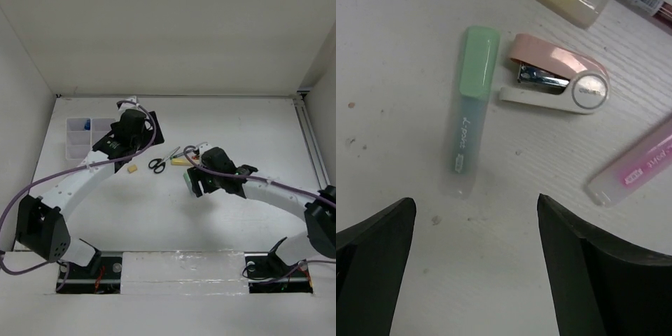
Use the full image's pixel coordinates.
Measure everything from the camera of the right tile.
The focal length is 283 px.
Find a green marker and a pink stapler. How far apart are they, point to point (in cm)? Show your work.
Green marker: at (471, 100), depth ~ 18.6 cm
Pink stapler: at (555, 73), depth ~ 16.9 cm
Offset across the image ~ 5.4 cm
Depth offset = 18.6 - 16.9 = 1.7 cm
Total distance = sqrt(offset across the image**2 + depth offset**2) = sqrt(5.4**2 + 1.7**2) = 5.7 cm
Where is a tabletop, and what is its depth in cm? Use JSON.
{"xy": [342, 65], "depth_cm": 20.4}
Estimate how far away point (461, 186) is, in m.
0.21
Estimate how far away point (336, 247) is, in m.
0.08
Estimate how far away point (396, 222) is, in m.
0.12
